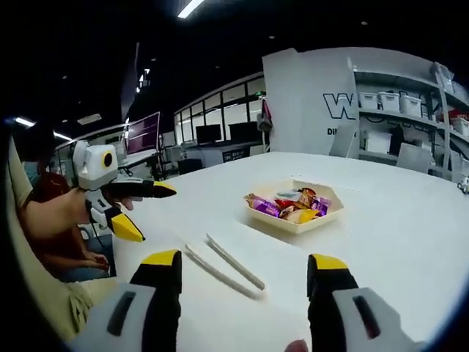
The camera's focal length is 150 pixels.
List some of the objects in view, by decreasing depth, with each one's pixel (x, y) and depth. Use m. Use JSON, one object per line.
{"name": "black computer monitor", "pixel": [243, 132], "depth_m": 3.594}
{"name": "black computer monitor", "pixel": [209, 133], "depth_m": 2.997}
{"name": "red snack packet", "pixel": [283, 204], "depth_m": 0.305}
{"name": "purple snack packet", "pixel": [267, 207], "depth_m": 0.296}
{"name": "purple snack packet", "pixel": [322, 204], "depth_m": 0.287}
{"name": "yellow snack packet", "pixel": [305, 215], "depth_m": 0.244}

